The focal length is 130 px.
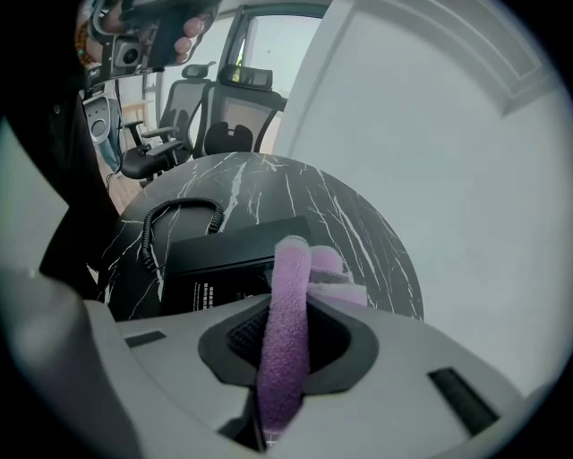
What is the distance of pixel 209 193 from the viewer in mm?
270

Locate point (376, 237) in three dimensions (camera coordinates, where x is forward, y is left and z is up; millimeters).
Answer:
(372, -263, -27)

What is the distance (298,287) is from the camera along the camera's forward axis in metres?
0.090

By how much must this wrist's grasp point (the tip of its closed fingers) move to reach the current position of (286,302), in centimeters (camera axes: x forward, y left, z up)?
(-2.2, -0.5, 0.3)

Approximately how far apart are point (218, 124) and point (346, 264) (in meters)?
1.012

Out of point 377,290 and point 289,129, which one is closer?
point 377,290

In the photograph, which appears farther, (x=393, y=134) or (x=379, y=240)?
(x=393, y=134)

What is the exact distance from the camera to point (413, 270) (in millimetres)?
339

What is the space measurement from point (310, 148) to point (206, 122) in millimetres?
684

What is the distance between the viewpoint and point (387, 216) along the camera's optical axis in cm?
70.9

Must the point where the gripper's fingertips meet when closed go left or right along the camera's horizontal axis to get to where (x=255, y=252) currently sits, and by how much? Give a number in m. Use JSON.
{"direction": "left", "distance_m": 0.030}

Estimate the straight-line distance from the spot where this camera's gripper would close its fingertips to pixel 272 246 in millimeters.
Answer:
49

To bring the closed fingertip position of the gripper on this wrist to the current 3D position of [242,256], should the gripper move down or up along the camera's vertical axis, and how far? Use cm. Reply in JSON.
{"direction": "up", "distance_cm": 2.2}

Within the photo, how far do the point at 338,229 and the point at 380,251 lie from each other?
14.5 cm

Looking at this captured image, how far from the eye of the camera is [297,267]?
0.311ft

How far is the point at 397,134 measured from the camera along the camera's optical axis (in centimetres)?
44.9

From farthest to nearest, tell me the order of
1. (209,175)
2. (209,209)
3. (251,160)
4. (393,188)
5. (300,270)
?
(393,188), (251,160), (209,175), (209,209), (300,270)

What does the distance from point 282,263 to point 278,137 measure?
32.84 inches

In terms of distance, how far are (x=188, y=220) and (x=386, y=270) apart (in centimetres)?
45.6

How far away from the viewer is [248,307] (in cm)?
7.6

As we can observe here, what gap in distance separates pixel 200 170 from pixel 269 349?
0.402 metres

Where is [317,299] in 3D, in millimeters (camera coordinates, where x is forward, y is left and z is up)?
(86, -19, -49)

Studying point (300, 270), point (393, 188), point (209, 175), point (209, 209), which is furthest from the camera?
point (393, 188)

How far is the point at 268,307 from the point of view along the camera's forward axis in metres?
0.083

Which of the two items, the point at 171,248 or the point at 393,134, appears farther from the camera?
the point at 393,134

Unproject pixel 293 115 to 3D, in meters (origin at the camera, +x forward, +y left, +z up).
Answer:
(0.604, -0.016, 0.610)

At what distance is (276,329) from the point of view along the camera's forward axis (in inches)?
3.03
